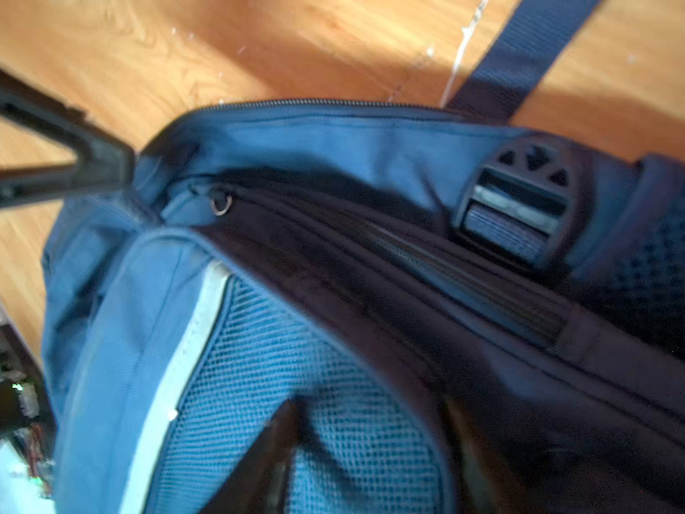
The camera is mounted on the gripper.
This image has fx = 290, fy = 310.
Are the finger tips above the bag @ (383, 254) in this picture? no
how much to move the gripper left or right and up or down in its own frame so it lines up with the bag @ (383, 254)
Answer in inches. right by 0.2; up by 1.6
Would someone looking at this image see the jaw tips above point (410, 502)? yes
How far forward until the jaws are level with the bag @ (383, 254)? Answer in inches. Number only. 1.1
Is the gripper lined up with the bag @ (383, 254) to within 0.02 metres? no
